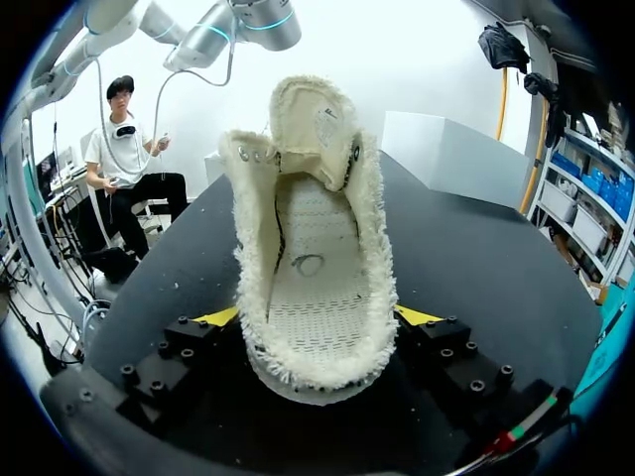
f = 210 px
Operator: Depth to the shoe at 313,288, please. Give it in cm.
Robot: approximately 13.1 cm
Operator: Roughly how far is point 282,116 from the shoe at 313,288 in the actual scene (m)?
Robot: approximately 0.132 m
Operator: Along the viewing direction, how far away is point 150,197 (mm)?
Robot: approximately 1039 mm
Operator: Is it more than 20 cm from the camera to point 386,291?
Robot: no
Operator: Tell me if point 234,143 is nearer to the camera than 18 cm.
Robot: yes
